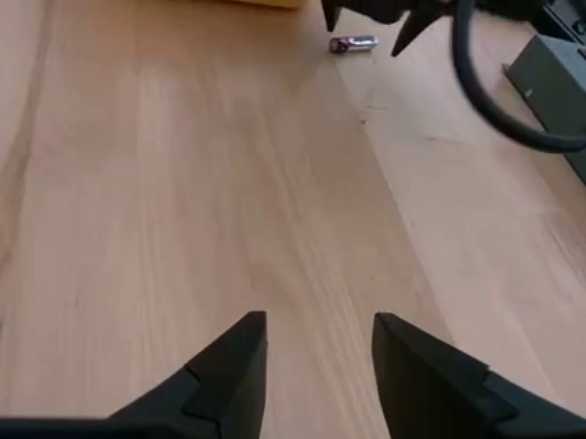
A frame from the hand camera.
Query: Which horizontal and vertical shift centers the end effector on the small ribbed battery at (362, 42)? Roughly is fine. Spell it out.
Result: Right: five centimetres, up: nine centimetres.
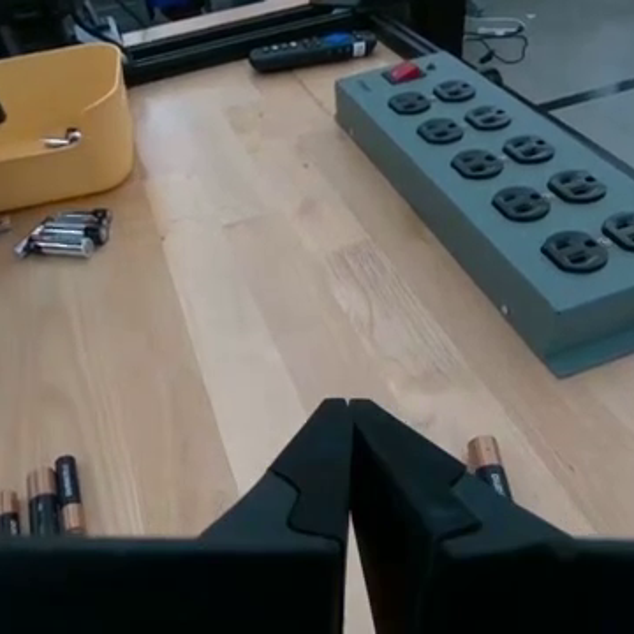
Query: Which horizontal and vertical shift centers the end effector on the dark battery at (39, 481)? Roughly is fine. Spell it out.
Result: Left: fourteen centimetres, down: twelve centimetres.
